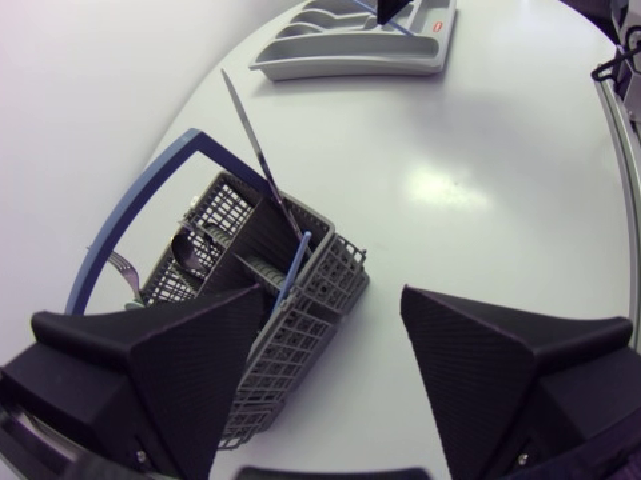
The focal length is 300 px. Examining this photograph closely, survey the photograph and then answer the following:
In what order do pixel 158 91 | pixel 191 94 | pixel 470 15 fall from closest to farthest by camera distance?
pixel 470 15
pixel 158 91
pixel 191 94

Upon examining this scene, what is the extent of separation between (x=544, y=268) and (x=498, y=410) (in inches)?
10.09

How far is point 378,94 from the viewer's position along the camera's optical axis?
412 mm

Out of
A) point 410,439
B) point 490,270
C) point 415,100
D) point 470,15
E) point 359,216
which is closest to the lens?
point 410,439

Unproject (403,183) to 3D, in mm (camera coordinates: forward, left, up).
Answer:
(336, -96, 65)

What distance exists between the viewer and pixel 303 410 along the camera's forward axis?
27.6 cm

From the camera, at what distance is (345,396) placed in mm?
268

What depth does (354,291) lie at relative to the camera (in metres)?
0.28

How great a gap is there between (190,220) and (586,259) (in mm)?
401

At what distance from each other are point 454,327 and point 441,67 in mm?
417

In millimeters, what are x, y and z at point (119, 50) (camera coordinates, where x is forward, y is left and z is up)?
(481, 474, 426)

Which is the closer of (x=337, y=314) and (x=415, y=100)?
(x=337, y=314)

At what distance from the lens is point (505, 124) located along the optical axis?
31.0cm

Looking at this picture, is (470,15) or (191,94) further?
(191,94)

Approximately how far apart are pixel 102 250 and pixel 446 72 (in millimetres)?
474

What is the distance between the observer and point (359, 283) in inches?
11.36

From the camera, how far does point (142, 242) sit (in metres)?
0.50

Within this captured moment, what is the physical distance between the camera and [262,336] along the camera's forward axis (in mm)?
196

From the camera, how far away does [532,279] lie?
238mm

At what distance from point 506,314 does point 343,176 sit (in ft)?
1.07

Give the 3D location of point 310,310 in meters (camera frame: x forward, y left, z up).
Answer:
(0.231, 0.008, -0.055)

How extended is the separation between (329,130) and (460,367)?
400 millimetres

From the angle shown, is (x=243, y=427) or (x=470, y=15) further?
(x=470, y=15)
